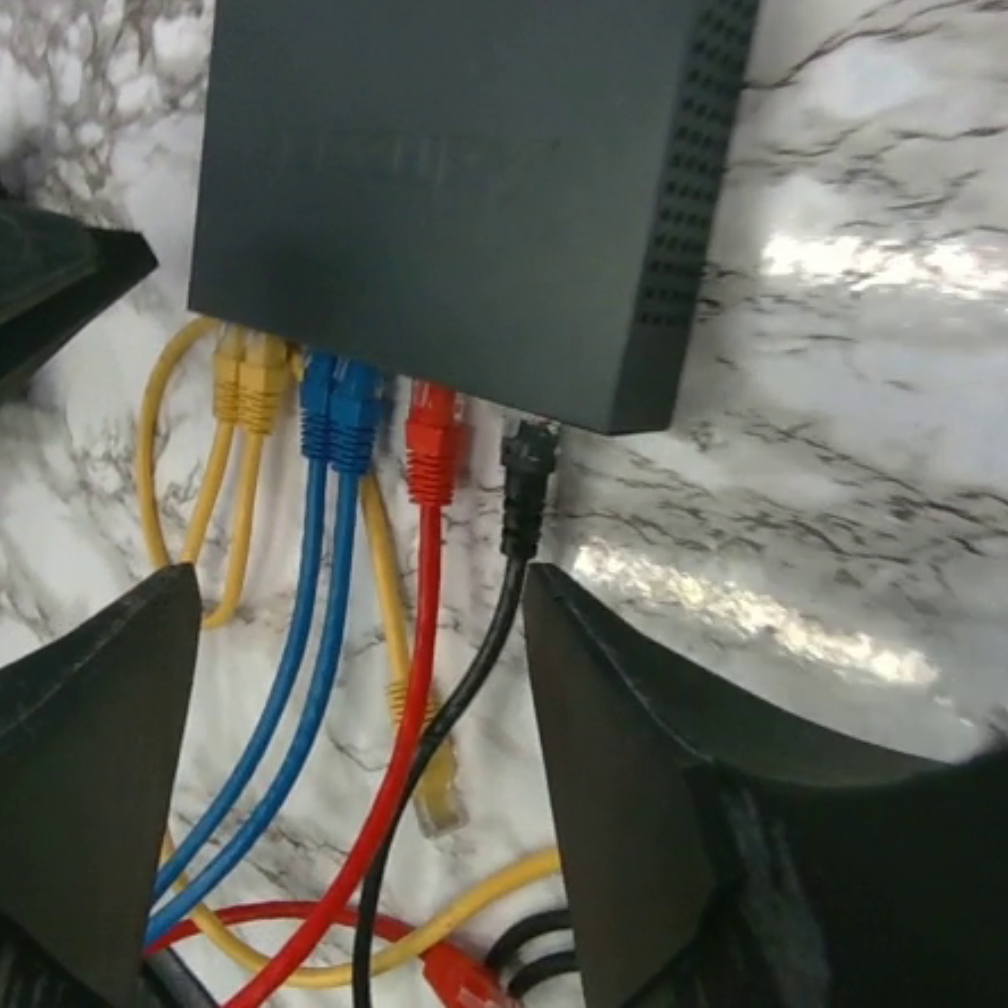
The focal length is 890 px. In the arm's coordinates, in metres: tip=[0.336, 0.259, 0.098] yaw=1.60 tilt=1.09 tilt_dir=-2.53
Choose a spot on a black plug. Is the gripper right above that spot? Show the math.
Black plug: at (527, 477)
Where the gripper would land: (624, 542)
Offset right in the image: about -0.016 m
Offset up in the image: about 0.015 m
Image right, in the arm's axes = (cos(yaw), sin(yaw)) = (cos(1.60), sin(1.60)) = (-0.029, 1.000)
Image up, in the arm's axes = (-sin(yaw), cos(yaw)) = (-1.000, -0.029)
Move = offset right * image right + offset up * image up = -0.016 * (-0.029, 1.000) + 0.015 * (-1.000, -0.029) = (-0.015, -0.016) m
Goal = tip + move = (0.336, 0.259) + (-0.015, -0.016) = (0.321, 0.243) m
Distance to move = sqrt((-0.015)^2 + (-0.016)^2) = 0.022 m
Lined up (within 0.02 m)? 0.022 >= 0.02, so no
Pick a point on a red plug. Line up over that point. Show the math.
Red plug: at (430, 441)
Where the gripper would land: (624, 542)
Offset right in the image: about -0.044 m
Offset up in the image: about 0.023 m
Image right, in the arm's axes = (cos(yaw), sin(yaw)) = (cos(1.60), sin(1.60)) = (-0.029, 1.000)
Image up, in the arm's axes = (-sin(yaw), cos(yaw)) = (-1.000, -0.029)
Move = offset right * image right + offset up * image up = -0.044 * (-0.029, 1.000) + 0.023 * (-1.000, -0.029) = (-0.022, -0.045) m
Goal = tip + move = (0.336, 0.259) + (-0.022, -0.045) = (0.314, 0.214) m
Distance to move = sqrt((-0.022)^2 + (-0.045)^2) = 0.050 m
Lined up before moving (within 0.02 m)? 0.050 >= 0.02, so no
